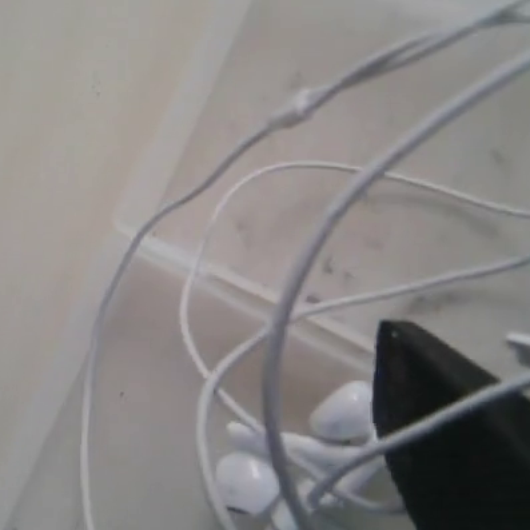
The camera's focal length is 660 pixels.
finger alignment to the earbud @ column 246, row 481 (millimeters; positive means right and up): 18, -50
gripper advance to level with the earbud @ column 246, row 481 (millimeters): 27
